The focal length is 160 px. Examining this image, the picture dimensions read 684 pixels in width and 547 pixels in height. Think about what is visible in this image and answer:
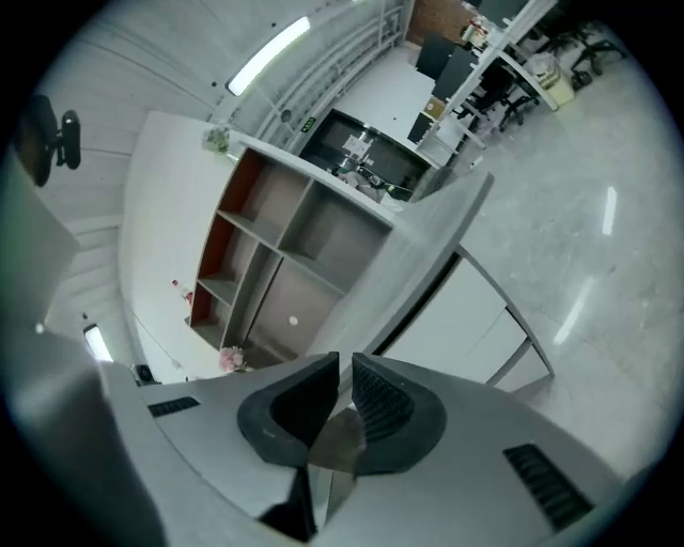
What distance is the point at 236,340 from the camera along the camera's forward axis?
71.7 centimetres

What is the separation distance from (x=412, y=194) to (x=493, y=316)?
342.1cm

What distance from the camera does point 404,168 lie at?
9.272 feet

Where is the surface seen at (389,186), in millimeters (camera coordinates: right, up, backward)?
(887, 1747, -2973)

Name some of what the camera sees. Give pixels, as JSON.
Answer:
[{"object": "white drawer fronts", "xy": [471, 310]}]

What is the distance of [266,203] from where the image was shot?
1.899 feet

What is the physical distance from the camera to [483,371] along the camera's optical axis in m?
0.20

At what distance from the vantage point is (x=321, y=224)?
58.8 centimetres

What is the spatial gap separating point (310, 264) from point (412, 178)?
10.944 feet

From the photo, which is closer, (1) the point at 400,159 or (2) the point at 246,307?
(2) the point at 246,307

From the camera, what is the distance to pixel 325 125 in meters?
2.69

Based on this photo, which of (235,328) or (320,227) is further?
(235,328)

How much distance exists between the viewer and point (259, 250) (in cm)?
51.3

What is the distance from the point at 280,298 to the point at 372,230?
0.48 meters

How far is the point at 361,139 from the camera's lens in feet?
8.96

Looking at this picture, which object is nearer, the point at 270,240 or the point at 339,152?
the point at 270,240

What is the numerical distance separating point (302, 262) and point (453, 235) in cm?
46.1

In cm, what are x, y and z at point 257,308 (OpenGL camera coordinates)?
(-40.8, -16.4, -67.9)
